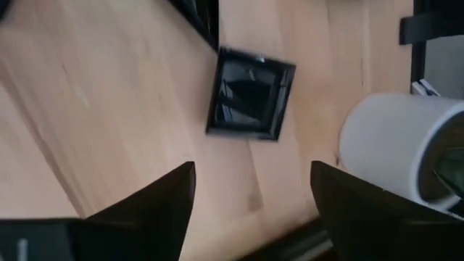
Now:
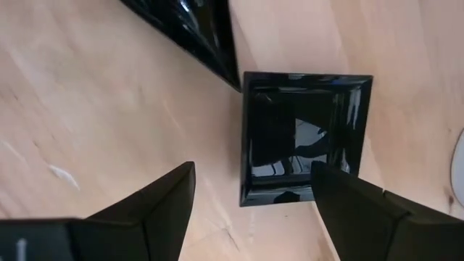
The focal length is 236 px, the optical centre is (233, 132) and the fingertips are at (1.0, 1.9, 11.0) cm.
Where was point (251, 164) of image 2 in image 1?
[214, 111]
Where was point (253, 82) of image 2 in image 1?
[224, 54]
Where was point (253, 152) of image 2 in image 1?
[218, 105]
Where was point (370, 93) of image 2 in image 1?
[292, 75]
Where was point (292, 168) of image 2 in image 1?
[239, 118]
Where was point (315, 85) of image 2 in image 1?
[262, 62]
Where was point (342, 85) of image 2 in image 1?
[279, 67]
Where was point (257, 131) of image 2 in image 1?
[221, 93]
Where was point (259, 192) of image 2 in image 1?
[217, 129]
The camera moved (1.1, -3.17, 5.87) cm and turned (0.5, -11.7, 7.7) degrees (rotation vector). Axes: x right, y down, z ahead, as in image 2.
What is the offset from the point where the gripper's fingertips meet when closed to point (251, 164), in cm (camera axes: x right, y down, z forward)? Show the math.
Match in image 1: (214, 111)
Lens distortion: small
Without the rotation = (214, 111) rotated by (-0.5, 11.7, -7.7) degrees = (260, 113)
Shift in y = 113 - 164 = -51 px
Pixels from centre = 113 - 132 = -19 px
Depth = (focal length * move down - pixels from centre * move ahead) / shift = (236 * (-3.17) - (-19) * 5.87) / (-51) = (-748.12 - (-111.53)) / (-51) = -636.59 / (-51) = 12.5 cm
Right of the camera = (x - centre x) * depth / focal length = (251 - 233) * 12.5 / 236 = 1.0 cm
Down from the camera = (y - centre y) * depth / focal length = (164 - 132) * 12.5 / 236 = 1.7 cm
Offset = (right, down, depth) - fingertips = (1.0, 1.7, 12.5) - (1.0, 1.9, 11.0) = (0.0, -0.2, 1.5) cm
If I closed now, would that point be between the fingertips? no
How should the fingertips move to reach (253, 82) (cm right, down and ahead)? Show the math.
Match in image 1: (224, 54)
Lens distortion: small
Without the rotation = (224, 54) rotated by (-0.5, 11.7, -7.7) degrees = (262, 54)
Shift in y = 54 - 82 = -28 px
Pixels from centre = 54 - 132 = -78 px
Depth = (focal length * move down - pixels from centre * move ahead) / shift = (236 * (-3.17) - (-78) * 5.87) / (-28) = (-748.12 - (-457.86)) / (-28) = -290.26 / (-28) = 10.4 cm
Right of the camera = (x - centre x) * depth / focal length = (253 - 233) * 10.4 / 236 = 0.9 cm
Down from the camera = (y - centre y) * depth / focal length = (82 - 132) * 10.4 / 236 = -2.2 cm
Offset = (right, down, depth) - fingertips = (0.9, -2.2, 10.4) - (1.0, 1.9, 11.0) = (-0.1, -4.1, -0.6) cm
If I closed now, would that point be between the fingertips? no
